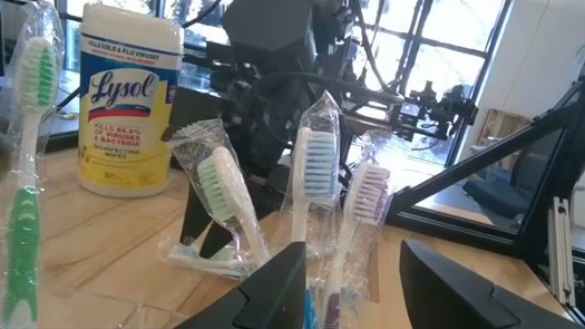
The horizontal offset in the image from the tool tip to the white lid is 22 centimeters to the left.
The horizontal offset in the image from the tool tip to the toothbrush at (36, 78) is 13 centimeters to the left.
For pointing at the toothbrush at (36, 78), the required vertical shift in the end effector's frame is up.
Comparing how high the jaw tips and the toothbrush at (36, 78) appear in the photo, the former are lower.
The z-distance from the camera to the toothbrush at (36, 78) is 15 centimeters.
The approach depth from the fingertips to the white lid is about 32 centimeters.
